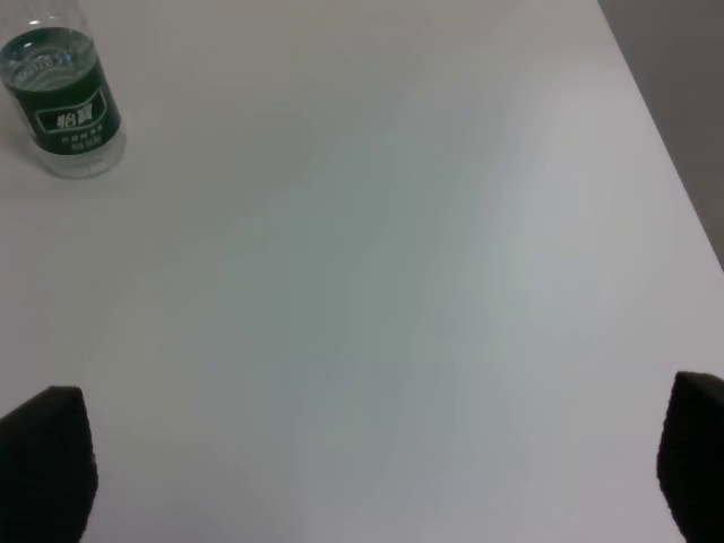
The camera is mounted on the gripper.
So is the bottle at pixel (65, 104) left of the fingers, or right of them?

left

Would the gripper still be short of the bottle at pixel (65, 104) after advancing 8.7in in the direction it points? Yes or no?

yes

